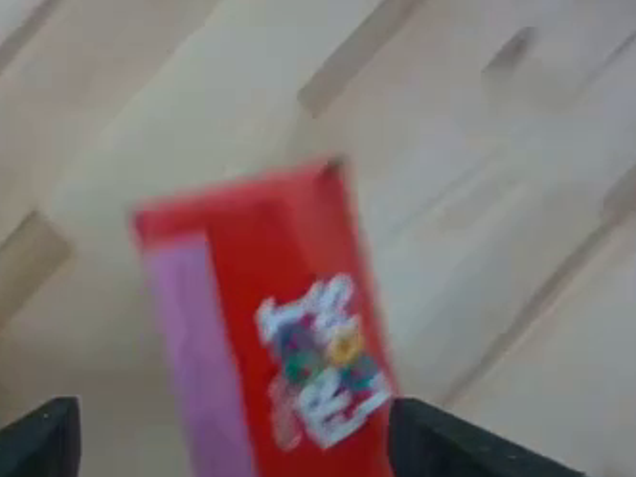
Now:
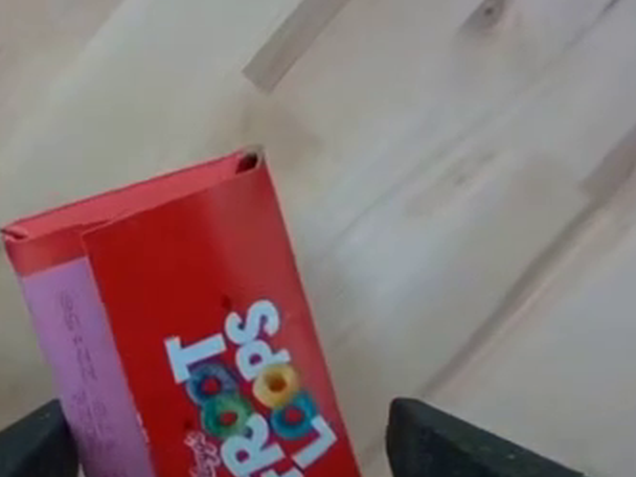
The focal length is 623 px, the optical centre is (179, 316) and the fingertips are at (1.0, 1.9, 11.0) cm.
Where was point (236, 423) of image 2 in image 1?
[312, 375]
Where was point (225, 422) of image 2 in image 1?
[302, 374]
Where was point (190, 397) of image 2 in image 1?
[277, 352]
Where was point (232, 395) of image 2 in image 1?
[310, 352]
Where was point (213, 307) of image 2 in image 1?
[298, 281]
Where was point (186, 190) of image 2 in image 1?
[280, 178]
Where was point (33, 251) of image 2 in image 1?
[159, 228]
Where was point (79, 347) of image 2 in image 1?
[187, 309]
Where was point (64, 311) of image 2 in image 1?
[178, 278]
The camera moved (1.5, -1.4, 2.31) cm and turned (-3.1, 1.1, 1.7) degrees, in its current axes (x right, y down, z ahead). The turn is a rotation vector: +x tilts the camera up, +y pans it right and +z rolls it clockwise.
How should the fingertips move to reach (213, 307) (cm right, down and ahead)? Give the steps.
Same point in image 1: (298, 281)
Lens distortion: small
Without the rotation = (298, 281) rotated by (3.1, -1.1, -1.7) degrees = (285, 244)
Parallax in x = 285 − 213 = 72 px
Pixels from centre = 285 − 179 = 106 px
Depth = (focal length × move right − pixels from centre × move ahead) ÷ parallax = (623 × 1.5 − 106 × 2.31) ÷ 72 = (934.5 − 244.86) ÷ 72 = 689.64 ÷ 72 = 9.6 cm
Right of the camera = (x − centre x) × depth ÷ focal length = (213 − 179) × 9.6 ÷ 623 = 0.5 cm
Down from the camera = (y − centre y) × depth ÷ focal length = (307 − 316) × 9.6 ÷ 623 = -0.1 cm
Offset = (right, down, depth) − fingertips = (0.5, -0.1, 9.6) − (1.0, 1.9, 11.0) = (-0.5, -2.0, -1.4) cm
Would closing now pinch that exact spot? no
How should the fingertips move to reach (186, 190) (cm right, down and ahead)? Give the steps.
Same point in image 1: (280, 178)
Lens distortion: small
Without the rotation = (280, 178) rotated by (3.1, -1.1, -1.7) degrees = (264, 140)
Parallax in x = 264 − 186 = 78 px
Pixels from centre = 264 − 179 = 85 px
Depth = (focal length × move right − pixels from centre × move ahead) ÷ parallax = (623 × 1.5 − 85 × 2.31) ÷ 78 = (934.5 − 196.35) ÷ 78 = 738.15 ÷ 78 = 9.5 cm
Right of the camera = (x − centre x) × depth ÷ focal length = (186 − 179) × 9.5 ÷ 623 = 0.1 cm
Down from the camera = (y − centre y) × depth ÷ focal length = (190 − 316) × 9.5 ÷ 623 = -1.9 cm
Offset = (right, down, depth) − fingertips = (0.1, -1.9, 9.5) − (1.0, 1.9, 11.0) = (-0.9, -3.8, -1.5) cm
Would closing now pinch that exact spot? no
